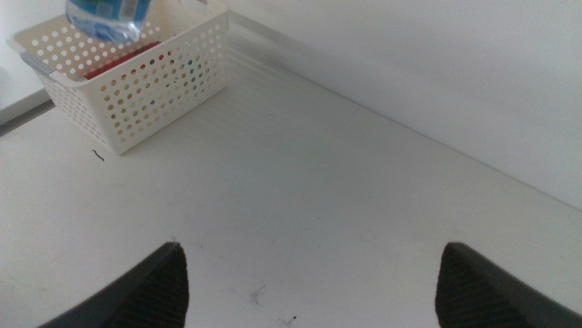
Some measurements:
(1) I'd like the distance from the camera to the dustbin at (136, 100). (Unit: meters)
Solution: Looks like 0.586 m.
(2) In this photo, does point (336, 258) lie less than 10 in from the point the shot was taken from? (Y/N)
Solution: N
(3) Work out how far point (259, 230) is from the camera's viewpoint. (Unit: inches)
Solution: It's 21.6 in away.
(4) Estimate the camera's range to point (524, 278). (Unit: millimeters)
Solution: Approximately 509 mm.
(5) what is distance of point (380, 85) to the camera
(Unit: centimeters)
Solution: Point (380, 85) sits about 66.1 cm away.
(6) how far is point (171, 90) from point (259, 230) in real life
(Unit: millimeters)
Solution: Close to 258 mm.
